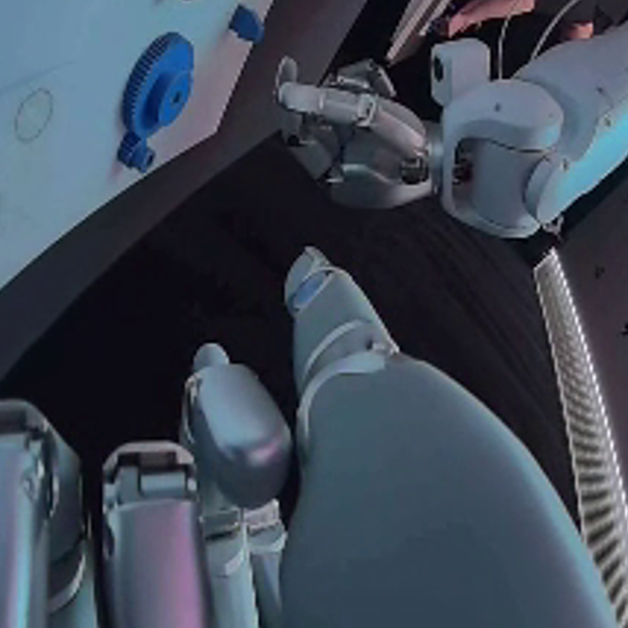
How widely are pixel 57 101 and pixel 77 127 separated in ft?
0.094

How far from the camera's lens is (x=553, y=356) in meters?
2.012

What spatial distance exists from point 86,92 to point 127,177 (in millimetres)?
104

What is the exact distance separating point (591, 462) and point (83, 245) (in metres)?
1.870

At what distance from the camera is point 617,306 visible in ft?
5.973

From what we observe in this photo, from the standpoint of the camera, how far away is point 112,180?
10.71 inches

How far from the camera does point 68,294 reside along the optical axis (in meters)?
0.310

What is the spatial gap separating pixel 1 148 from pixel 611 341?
7.581 feet

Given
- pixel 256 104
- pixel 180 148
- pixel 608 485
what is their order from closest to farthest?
pixel 180 148, pixel 256 104, pixel 608 485

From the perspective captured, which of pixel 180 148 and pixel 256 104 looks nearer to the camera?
pixel 180 148

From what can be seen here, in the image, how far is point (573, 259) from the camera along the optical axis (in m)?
2.380

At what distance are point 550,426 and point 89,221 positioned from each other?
1.822 meters

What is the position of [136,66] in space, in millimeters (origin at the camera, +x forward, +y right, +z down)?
(219, -107, -126)

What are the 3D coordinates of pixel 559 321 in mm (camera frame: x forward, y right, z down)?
(2140, 1481, -21)

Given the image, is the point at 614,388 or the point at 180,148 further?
the point at 614,388

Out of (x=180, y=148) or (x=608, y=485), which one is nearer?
(x=180, y=148)

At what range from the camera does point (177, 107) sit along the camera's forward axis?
25.8cm

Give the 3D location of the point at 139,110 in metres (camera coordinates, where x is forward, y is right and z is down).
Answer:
(0.232, -0.109, -0.108)

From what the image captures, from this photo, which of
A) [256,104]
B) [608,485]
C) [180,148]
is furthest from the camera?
[608,485]

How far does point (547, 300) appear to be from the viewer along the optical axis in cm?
233.1

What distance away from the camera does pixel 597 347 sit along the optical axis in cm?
178.3

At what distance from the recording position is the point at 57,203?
0.219 meters

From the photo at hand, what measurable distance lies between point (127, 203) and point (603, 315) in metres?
2.356
